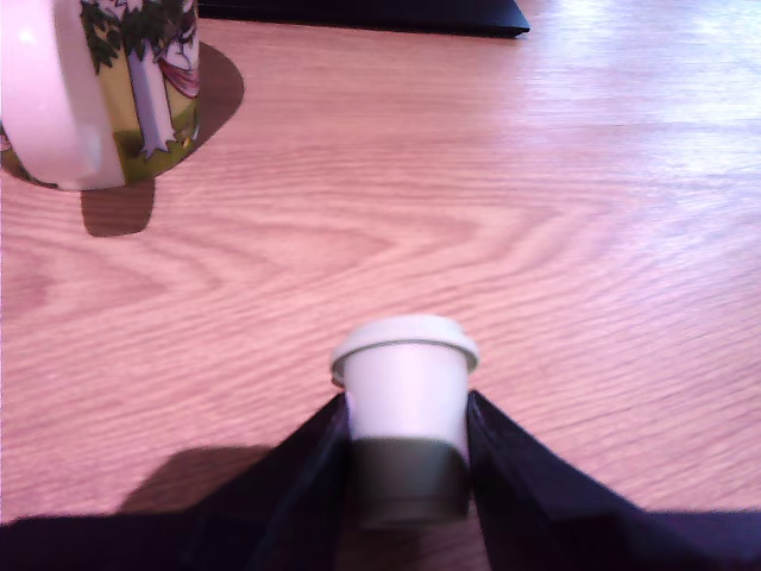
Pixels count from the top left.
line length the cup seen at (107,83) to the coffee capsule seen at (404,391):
117 mm
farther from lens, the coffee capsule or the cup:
the cup
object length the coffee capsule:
42 mm
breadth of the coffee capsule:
26 mm
